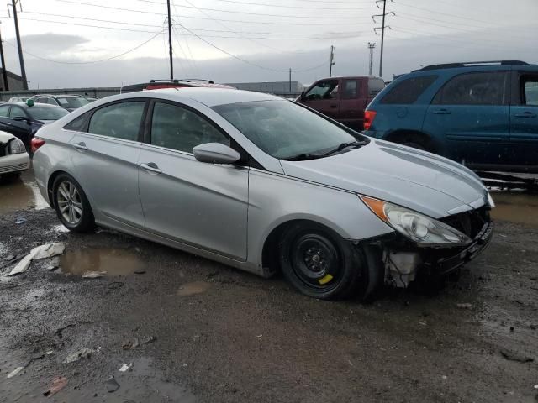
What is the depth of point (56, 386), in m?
2.681
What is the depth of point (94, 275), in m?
4.266
